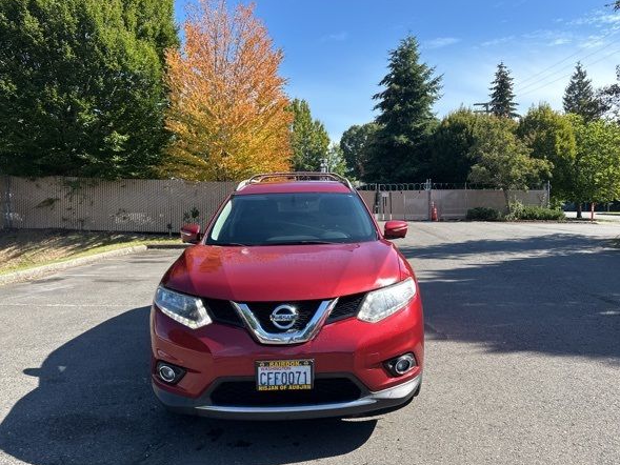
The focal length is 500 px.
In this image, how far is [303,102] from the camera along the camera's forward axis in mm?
54584

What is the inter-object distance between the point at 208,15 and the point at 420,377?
17.8m

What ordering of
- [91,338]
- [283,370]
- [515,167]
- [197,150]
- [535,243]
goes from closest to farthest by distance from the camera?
[283,370] < [91,338] < [535,243] < [197,150] < [515,167]

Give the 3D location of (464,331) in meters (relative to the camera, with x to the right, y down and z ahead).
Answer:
(1.80, 1.16, 5.80)

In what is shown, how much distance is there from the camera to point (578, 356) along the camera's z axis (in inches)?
192

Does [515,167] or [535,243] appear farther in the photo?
[515,167]

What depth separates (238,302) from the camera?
3143 millimetres

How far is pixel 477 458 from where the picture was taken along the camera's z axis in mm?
3083

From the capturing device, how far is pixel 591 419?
3556 millimetres

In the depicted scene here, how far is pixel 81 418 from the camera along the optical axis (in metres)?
3.79

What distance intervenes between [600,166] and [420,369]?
38.5m

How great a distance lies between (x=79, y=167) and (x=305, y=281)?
61.0 feet

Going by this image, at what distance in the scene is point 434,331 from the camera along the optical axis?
5.83 metres

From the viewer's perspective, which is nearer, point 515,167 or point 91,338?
point 91,338

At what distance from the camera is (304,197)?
501cm

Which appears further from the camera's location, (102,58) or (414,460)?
(102,58)

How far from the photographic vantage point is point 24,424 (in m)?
3.71

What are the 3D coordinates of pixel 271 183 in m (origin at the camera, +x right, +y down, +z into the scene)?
(-0.43, -0.54, 5.50)

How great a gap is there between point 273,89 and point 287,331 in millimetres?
16054

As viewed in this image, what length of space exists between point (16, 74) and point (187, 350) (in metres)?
18.1

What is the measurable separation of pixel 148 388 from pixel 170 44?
20149 mm

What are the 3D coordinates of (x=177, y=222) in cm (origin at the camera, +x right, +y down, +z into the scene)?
(-521, -39, 1974)

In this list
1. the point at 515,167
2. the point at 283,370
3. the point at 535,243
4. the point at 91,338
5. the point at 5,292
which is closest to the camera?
the point at 283,370
